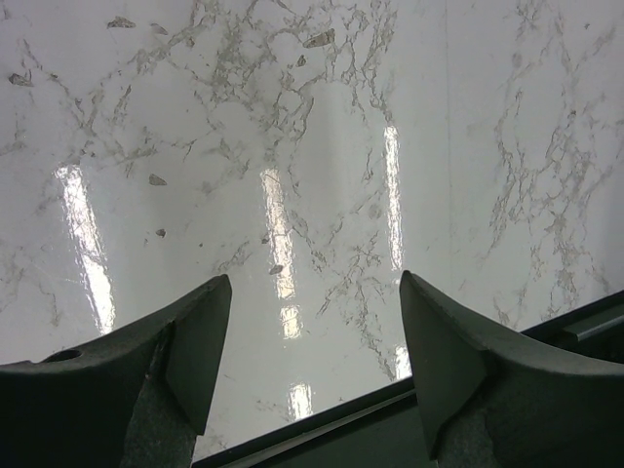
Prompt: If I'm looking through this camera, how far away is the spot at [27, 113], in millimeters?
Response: 209 mm.

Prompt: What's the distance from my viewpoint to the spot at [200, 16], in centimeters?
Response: 23.3 cm.

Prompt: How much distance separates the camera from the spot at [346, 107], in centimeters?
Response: 28.4 cm.

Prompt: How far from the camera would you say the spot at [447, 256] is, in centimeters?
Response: 35.4 cm.

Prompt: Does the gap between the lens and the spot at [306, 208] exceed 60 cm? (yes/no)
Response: No.

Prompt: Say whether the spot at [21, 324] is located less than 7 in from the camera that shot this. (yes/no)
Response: No.

